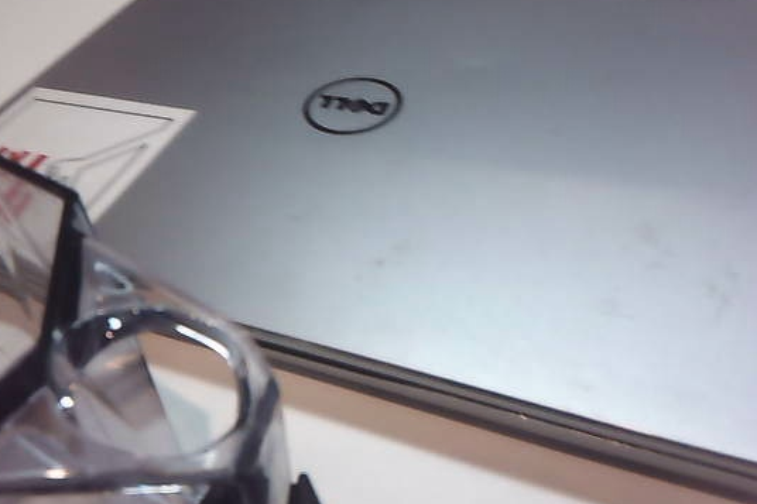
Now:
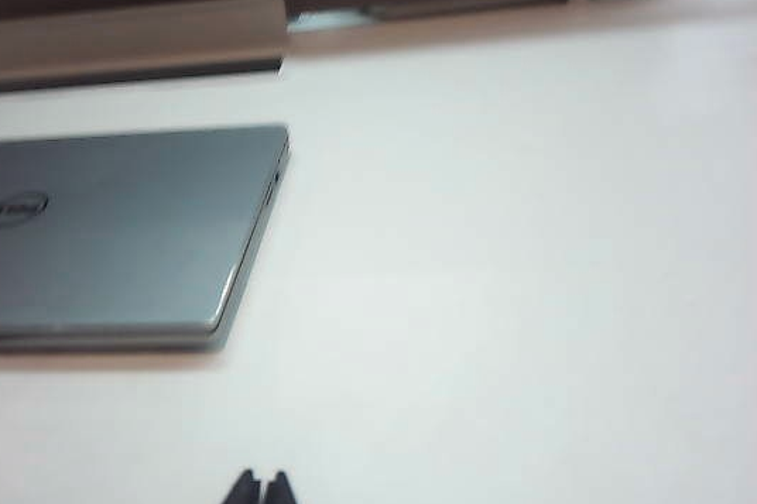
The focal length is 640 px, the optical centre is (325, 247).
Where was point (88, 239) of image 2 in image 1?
[493, 192]
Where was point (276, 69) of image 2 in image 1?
out of view
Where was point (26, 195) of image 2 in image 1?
[360, 80]
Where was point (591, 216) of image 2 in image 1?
out of view
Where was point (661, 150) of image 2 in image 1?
out of view
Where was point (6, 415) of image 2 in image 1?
out of view
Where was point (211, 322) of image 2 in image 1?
out of view
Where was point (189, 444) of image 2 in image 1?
out of view
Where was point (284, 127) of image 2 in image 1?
out of view
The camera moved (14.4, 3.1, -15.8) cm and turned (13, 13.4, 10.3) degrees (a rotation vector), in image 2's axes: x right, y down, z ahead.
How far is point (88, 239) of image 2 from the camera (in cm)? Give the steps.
Same point in image 1: (493, 192)
Lens distortion: small
Without the rotation = (493, 192) rotated by (-13, -13.4, -10.3) degrees = (341, 322)
Parallax in x = 341 − 88 = 253 px
Pixels from centre = 341 − 325 = 16 px
Depth = (focal length × move right − pixels from centre × move ahead) ÷ parallax = (640 × 14.4 − 16 × (-15.8)) ÷ 253 = (9216 − (-252.8)) ÷ 253 = 9468.8 ÷ 253 = 37.4 cm
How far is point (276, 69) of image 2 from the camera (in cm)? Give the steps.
Same point in image 1: out of view, so can't triangulate
Depth ≈ 64.7 cm
